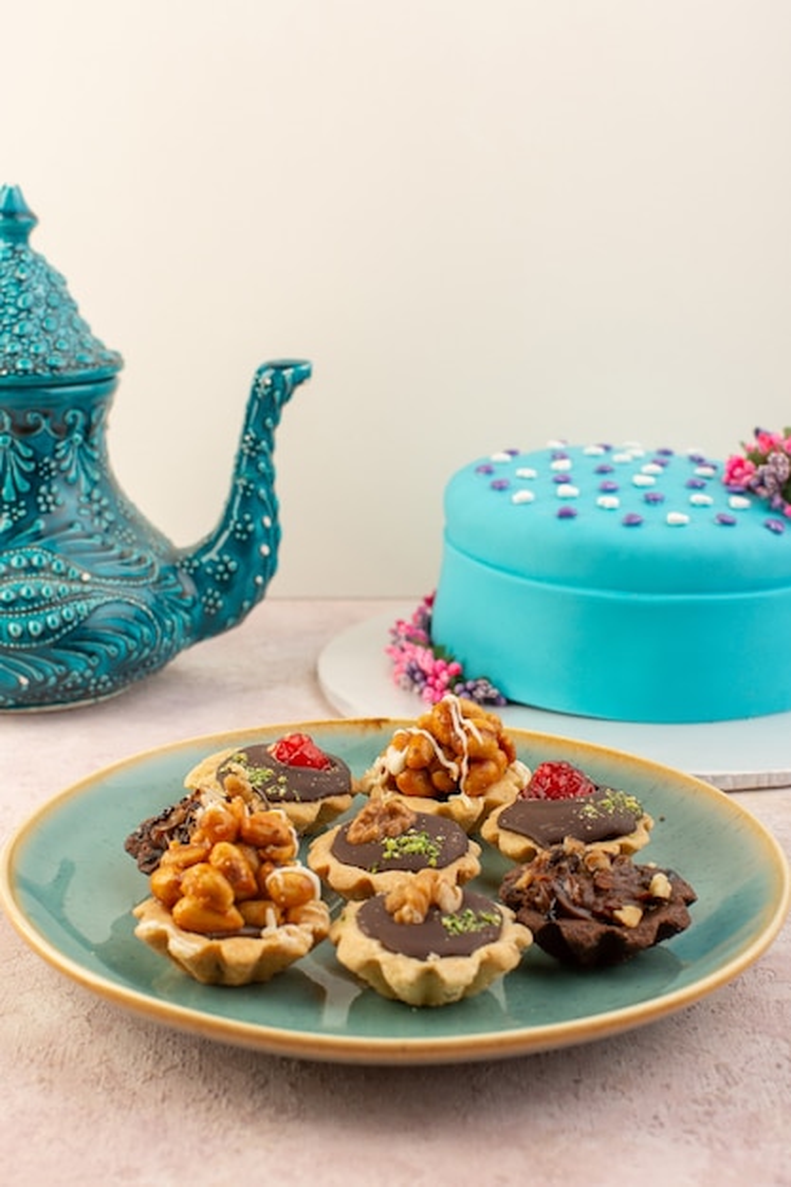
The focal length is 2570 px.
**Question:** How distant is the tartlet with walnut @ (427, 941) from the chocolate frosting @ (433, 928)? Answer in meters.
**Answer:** around 0.007 m

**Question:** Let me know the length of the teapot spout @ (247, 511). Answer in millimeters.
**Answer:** around 137 mm

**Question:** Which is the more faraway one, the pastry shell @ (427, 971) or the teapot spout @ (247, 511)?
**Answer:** the teapot spout

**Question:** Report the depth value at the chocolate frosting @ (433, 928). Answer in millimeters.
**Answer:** around 832 mm

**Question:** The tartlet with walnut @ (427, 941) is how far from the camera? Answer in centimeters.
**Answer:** around 82.6 cm

